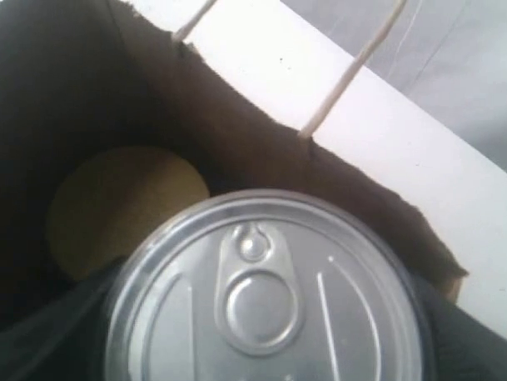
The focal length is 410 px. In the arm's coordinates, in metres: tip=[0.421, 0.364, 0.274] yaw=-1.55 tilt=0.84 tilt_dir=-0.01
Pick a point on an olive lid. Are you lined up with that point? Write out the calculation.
Olive lid: pixel (117, 209)
Spot straight below the gripper: (246, 361)
Gap right in the picture ≈ -0.078 m
Gap up in the picture ≈ 0.066 m
Picture right, in the arm's axes = (cos(yaw), sin(yaw)) = (cos(-1.55), sin(-1.55)) = (0.021, -1.000)
Picture up, in the arm's axes = (-sin(yaw), cos(yaw)) = (1.000, 0.021)
Move = gap right × picture right + gap up × picture up = -0.078 × (0.021, -1.000) + 0.066 × (1.000, 0.021) = (0.064, 0.079) m
Goal = tip + move = (0.421, 0.364) + (0.064, 0.079) = (0.485, 0.443) m
Distance to move = √(0.064² + 0.079²) = 0.102 m
Lined up (within 0.02 m)? 0.102 ≥ 0.02, so no
